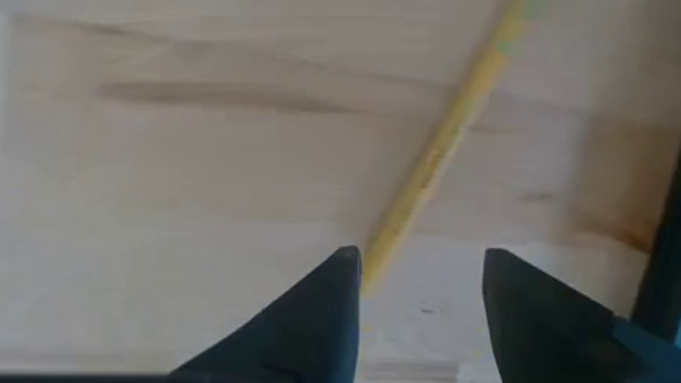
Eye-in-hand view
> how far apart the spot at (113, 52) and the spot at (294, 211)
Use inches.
The Euclidean distance from the spot at (113, 52) to the spot at (294, 211) measures 2.7 inches.
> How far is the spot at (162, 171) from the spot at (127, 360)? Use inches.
As the crow flies, the spot at (162, 171) to the spot at (127, 360) is 2.5 inches.
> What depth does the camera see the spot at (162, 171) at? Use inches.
Measured from the camera, the spot at (162, 171) is 6.1 inches away.
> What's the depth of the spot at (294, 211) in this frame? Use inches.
By my estimate, the spot at (294, 211) is 6.4 inches from the camera.
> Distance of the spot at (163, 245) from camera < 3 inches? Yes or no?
No
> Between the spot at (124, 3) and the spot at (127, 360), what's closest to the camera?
Checking the spot at (124, 3) against the spot at (127, 360), the one with less depth is the spot at (124, 3).
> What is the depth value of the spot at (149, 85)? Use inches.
By my estimate, the spot at (149, 85) is 5.8 inches from the camera.
